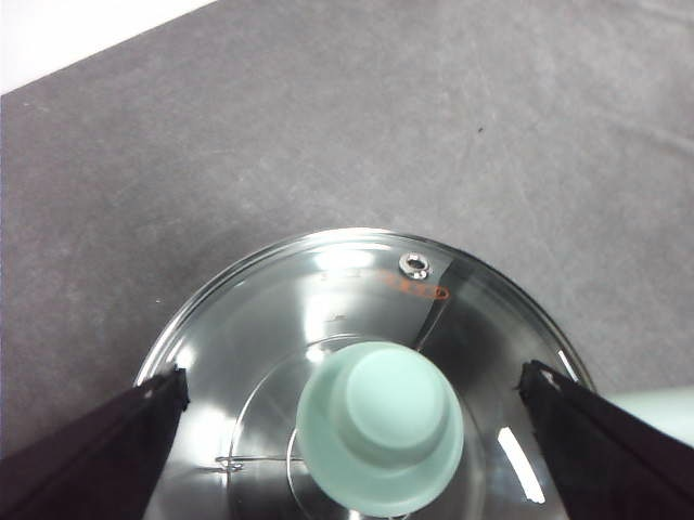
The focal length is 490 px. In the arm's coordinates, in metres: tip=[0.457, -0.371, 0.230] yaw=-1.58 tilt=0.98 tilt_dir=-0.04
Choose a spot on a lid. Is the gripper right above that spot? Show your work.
Lid: at (321, 293)
Going straight down, the gripper lands at: (358, 388)
Gap right in the picture ≈ -0.014 m
Gap up in the picture ≈ 0.062 m
Picture right, in the arm's axes = (cos(yaw), sin(yaw)) = (cos(-1.58), sin(-1.58)) = (-0.009, -1.000)
Picture up, in the arm's axes = (-sin(yaw), cos(yaw)) = (1.000, -0.009)
Move = gap right × picture right + gap up × picture up = -0.014 × (-0.009, -1.000) + 0.062 × (1.000, -0.009) = (0.062, 0.013) m
Target = tip + move = (0.457, -0.371) + (0.062, 0.013) = (0.519, -0.358) m
Distance to move = √(0.062² + 0.013²) = 0.063 m
Lined up (within 0.02 m)? 0.063 ≥ 0.02, so no
